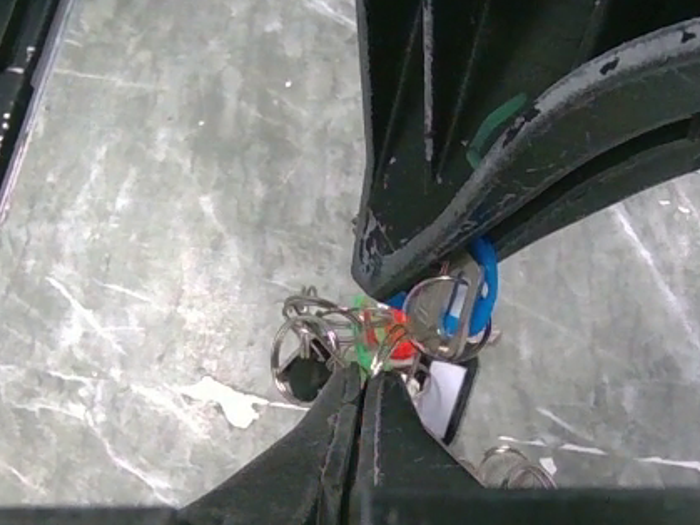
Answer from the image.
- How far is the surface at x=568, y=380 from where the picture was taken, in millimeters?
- 285 mm
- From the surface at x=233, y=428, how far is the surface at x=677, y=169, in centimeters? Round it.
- 22 cm
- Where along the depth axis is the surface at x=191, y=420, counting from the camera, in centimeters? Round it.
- 30 cm
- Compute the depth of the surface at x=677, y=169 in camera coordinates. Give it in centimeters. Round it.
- 12 cm
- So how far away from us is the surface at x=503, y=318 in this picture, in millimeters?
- 297 mm
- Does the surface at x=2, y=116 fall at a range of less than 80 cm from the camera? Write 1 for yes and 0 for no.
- 1
